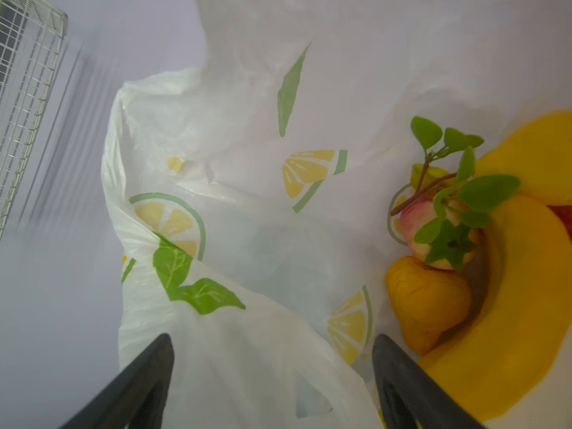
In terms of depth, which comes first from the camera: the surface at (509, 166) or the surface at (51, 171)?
surface at (509, 166)
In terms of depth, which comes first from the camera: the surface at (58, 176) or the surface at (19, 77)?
surface at (19, 77)
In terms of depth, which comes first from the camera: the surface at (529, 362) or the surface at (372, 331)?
surface at (529, 362)
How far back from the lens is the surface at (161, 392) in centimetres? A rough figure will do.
8
